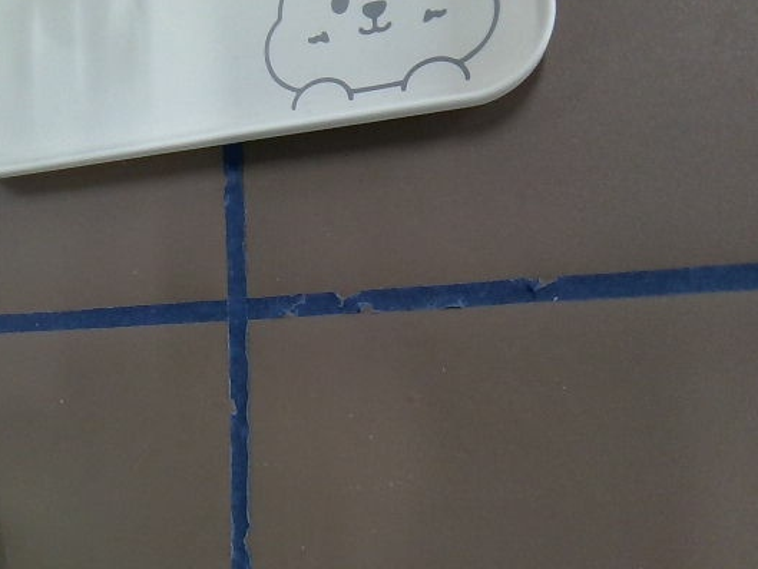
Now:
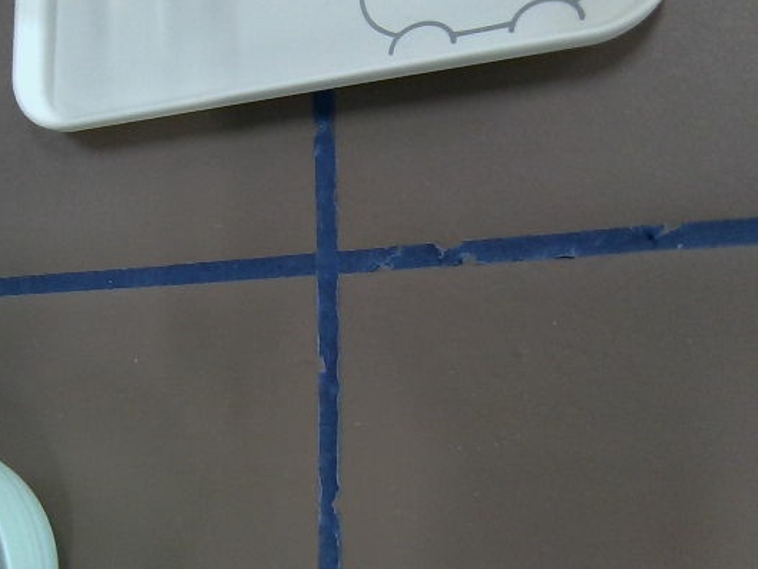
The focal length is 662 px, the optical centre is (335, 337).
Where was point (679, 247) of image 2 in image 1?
[555, 299]
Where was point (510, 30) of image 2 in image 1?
[403, 89]
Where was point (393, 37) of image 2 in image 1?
[296, 93]
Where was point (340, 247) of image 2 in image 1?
[249, 294]
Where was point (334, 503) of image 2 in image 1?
[245, 539]
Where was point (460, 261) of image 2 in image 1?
[359, 310]
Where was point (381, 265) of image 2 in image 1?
[287, 312]
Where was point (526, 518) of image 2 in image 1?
[419, 554]
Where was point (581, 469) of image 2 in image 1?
[467, 508]
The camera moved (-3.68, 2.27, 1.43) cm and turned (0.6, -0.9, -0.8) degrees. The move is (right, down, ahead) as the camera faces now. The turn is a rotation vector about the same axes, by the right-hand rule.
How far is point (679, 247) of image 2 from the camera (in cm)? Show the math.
Same point in image 1: (555, 299)
Lens distortion: small
Without the rotation = (555, 299) rotated by (-0.6, 0.9, 0.8) degrees = (567, 309)
Shift in x = 567 − 679 = -112 px
Pixels from centre = 567 − 335 = 232 px
Depth = (focal length × move right − pixels from centre × move ahead) ÷ shift = (662 × (-3.68) − 232 × 1.43) ÷ (-112) = (-2436.16 − 331.76) ÷ (-112) = -2767.92 ÷ (-112) = 24.7 cm
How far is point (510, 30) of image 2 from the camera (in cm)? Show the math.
Same point in image 1: (403, 89)
Lens distortion: small
Without the rotation = (403, 89) rotated by (-0.6, 0.9, 0.8) degrees = (417, 97)
Shift in x = 417 − 510 = -93 px
Pixels from centre = 417 − 335 = 82 px
Depth = (focal length × move right − pixels from centre × move ahead) ÷ shift = (662 × (-3.68) − 82 × 1.43) ÷ (-93) = (-2436.16 − 117.26) ÷ (-93) = -2553.42 ÷ (-93) = 27.5 cm
